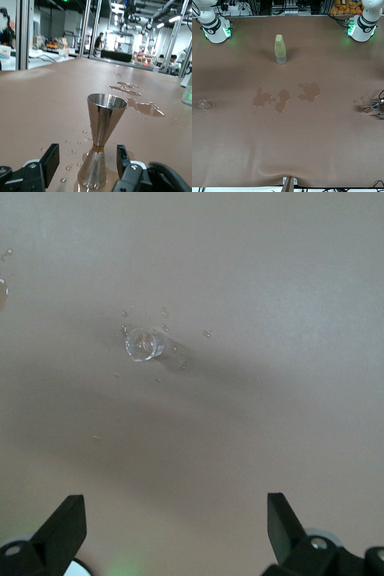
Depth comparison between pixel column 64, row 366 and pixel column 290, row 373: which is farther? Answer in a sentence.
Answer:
Out of pixel column 64, row 366 and pixel column 290, row 373, the one further from the camera is pixel column 64, row 366.
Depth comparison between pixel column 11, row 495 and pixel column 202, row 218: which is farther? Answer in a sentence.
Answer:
Out of pixel column 11, row 495 and pixel column 202, row 218, the one further from the camera is pixel column 11, row 495.
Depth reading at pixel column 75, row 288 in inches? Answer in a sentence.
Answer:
The distance from the camera to pixel column 75, row 288 is 21.7 inches.
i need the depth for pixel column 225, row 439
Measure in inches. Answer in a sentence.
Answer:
From the viewpoint of this photo, pixel column 225, row 439 is 21.2 inches away.
